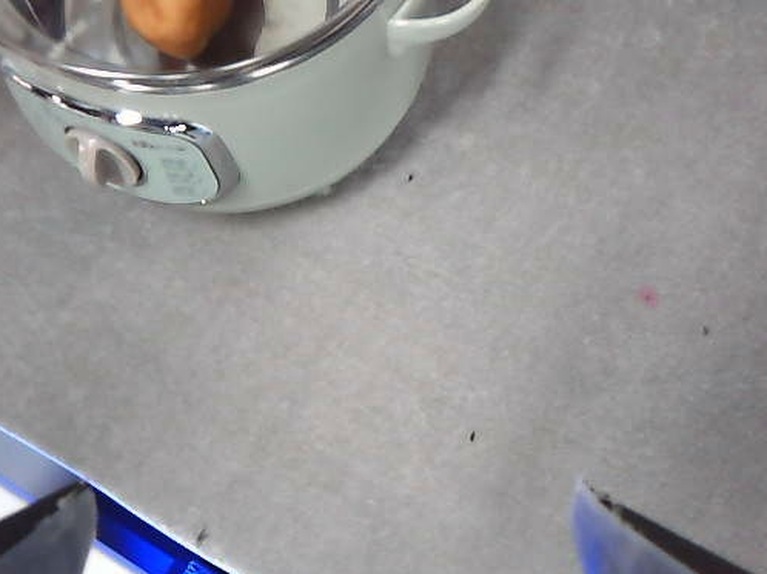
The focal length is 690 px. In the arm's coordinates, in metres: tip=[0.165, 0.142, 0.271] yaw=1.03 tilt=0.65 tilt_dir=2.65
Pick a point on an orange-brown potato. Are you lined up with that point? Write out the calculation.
Orange-brown potato: pixel (176, 26)
Going straight down, the gripper lands at: (360, 545)
Offset right in the picture ≈ -0.096 m
Offset up in the picture ≈ 0.256 m
Picture right, in the arm's axes = (cos(yaw), sin(yaw)) = (cos(1.03), sin(1.03)) = (0.515, 0.857)
Picture up, in the arm's axes = (-sin(yaw), cos(yaw)) = (-0.857, 0.515)
Move = offset right × picture right + offset up × picture up = -0.096 × (0.515, 0.857) + 0.256 × (-0.857, 0.515) = (-0.269, 0.050) m
New position = tip + move = (0.165, 0.142) + (-0.269, 0.050) = (-0.104, 0.192) m
Distance to move = √((-0.269)² + 0.050²) = 0.274 m
Lined up (within 0.02 m)? 0.274 ≥ 0.02, so no
